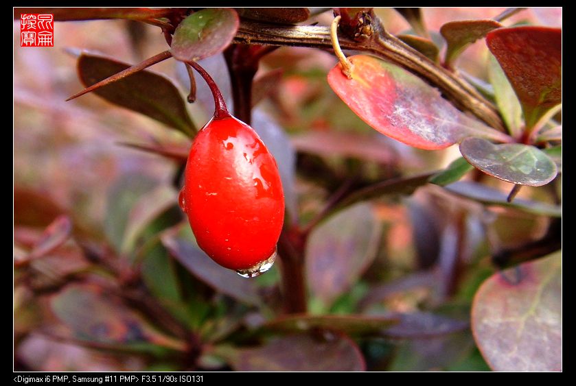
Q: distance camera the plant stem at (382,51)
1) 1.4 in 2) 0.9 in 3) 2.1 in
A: 3
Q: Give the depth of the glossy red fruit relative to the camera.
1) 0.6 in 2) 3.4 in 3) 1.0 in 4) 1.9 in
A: 4
